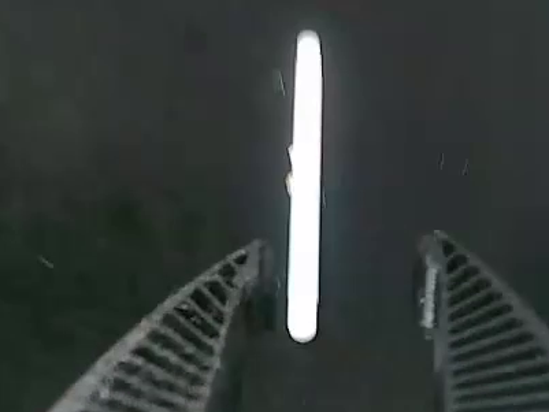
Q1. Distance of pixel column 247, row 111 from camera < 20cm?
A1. No

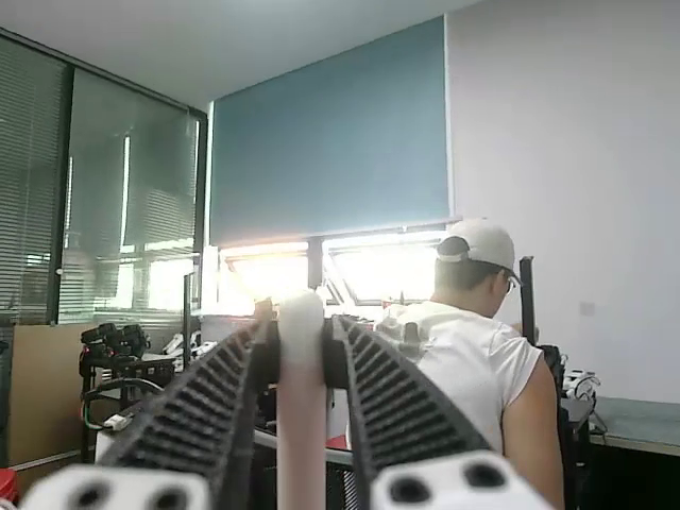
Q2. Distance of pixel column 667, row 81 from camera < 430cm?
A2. Yes

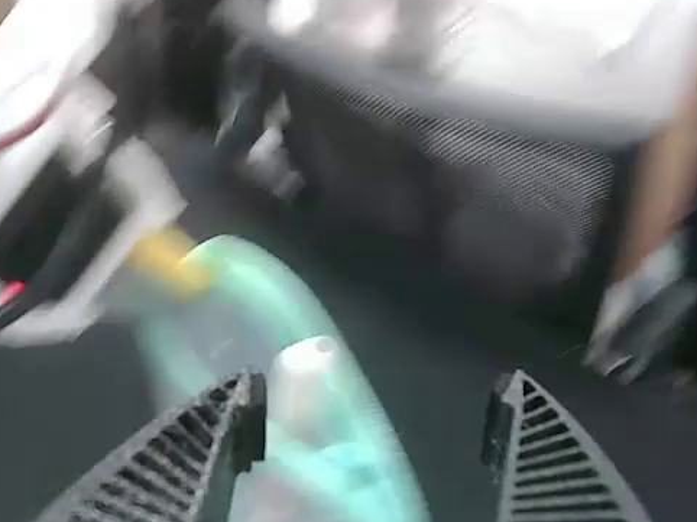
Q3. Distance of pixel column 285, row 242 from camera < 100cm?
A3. Yes

